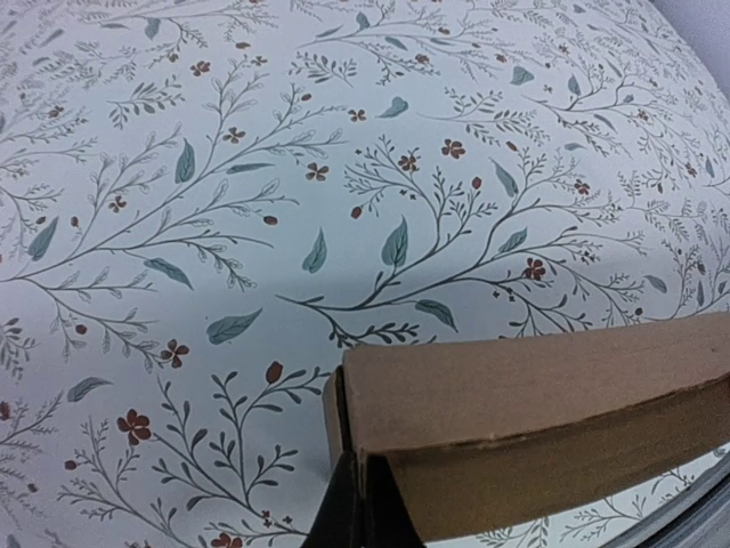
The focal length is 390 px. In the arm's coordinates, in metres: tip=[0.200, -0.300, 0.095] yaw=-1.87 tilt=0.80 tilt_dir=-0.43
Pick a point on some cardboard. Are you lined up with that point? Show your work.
Cardboard: at (503, 433)
Going straight down, the gripper lands at: (337, 441)
Error right in the image ≈ 0.024 m
Error up in the image ≈ 0.010 m
Image right, in the arm's axes = (cos(yaw), sin(yaw)) = (cos(-1.87), sin(-1.87)) = (-0.295, -0.956)
Image up, in the arm's axes = (-sin(yaw), cos(yaw)) = (0.956, -0.295)
Move = error right × image right + error up × image up = 0.024 × (-0.295, -0.956) + 0.010 × (0.956, -0.295) = (0.002, -0.026) m
Target = tip + move = (0.200, -0.300) + (0.002, -0.026) = (0.202, -0.326) m
Length of the move = √(0.002² + (-0.026)²) = 0.026 m
Lined up (within 0.02 m)? 0.026 ≥ 0.02, so no
